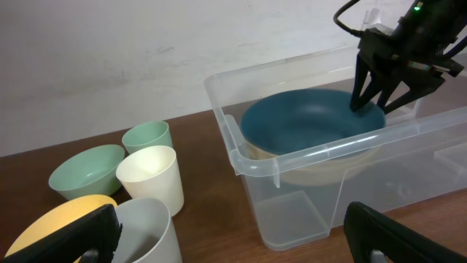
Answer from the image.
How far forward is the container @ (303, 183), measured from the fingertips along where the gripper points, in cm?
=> 9.7
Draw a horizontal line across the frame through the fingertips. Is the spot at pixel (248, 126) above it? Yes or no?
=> yes
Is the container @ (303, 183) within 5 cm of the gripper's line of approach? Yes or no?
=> no
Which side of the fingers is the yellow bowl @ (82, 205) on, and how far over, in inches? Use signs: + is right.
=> -8.0
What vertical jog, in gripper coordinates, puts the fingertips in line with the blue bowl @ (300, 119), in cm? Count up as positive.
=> -9.5
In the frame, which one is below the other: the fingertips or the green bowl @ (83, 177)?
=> the fingertips
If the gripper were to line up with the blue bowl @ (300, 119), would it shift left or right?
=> right
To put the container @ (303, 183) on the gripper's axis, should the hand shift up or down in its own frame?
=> down
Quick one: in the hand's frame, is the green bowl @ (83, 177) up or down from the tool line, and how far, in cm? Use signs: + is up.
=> -19.5
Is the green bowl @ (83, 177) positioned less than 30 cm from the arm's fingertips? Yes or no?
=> no
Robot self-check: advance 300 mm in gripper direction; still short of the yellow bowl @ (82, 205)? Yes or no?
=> no
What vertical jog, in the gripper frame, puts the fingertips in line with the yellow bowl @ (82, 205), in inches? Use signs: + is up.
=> -6.1
